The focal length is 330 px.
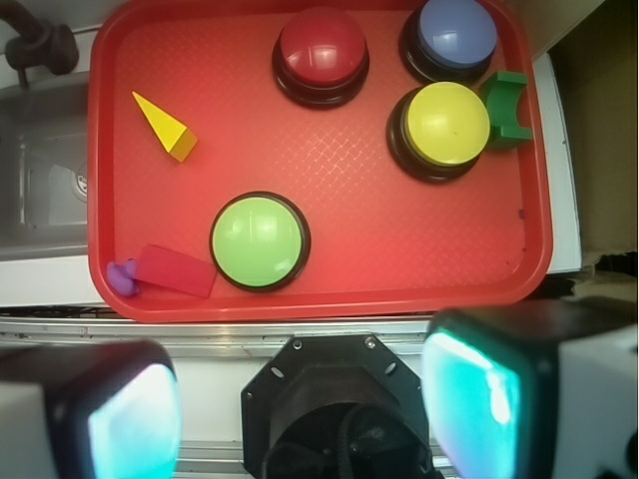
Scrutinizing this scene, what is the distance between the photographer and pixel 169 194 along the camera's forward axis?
289 millimetres

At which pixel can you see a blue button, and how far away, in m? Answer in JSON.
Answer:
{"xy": [457, 31], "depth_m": 0.265}

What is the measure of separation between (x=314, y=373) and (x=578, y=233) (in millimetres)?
284

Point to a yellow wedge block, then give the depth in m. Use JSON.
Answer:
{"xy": [165, 125], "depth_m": 0.263}

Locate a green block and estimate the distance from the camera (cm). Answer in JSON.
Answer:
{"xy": [507, 108], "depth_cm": 27.8}

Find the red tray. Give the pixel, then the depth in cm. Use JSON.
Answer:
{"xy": [339, 278], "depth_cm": 28.8}

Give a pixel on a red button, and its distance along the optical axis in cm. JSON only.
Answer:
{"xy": [321, 49], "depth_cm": 25.8}

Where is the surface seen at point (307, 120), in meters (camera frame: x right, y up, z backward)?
(0.003, 0.111, -0.294)

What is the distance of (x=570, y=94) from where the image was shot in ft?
0.989

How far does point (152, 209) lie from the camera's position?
28.9 centimetres

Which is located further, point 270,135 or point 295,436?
point 270,135

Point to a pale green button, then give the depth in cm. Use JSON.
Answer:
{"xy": [259, 240], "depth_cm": 25.7}

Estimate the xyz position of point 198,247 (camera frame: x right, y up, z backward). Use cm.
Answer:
(-9.2, -0.3, -28.7)

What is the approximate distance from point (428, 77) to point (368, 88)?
0.053 m

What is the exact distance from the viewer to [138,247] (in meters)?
0.287

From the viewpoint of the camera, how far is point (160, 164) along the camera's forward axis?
0.954 feet

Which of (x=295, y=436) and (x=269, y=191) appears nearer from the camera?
(x=295, y=436)

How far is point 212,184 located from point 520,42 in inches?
12.52

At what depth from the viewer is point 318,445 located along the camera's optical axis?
0.197 meters

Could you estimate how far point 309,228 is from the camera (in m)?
0.289

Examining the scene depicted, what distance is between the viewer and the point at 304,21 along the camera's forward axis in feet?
0.855

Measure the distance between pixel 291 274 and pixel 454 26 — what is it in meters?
0.252
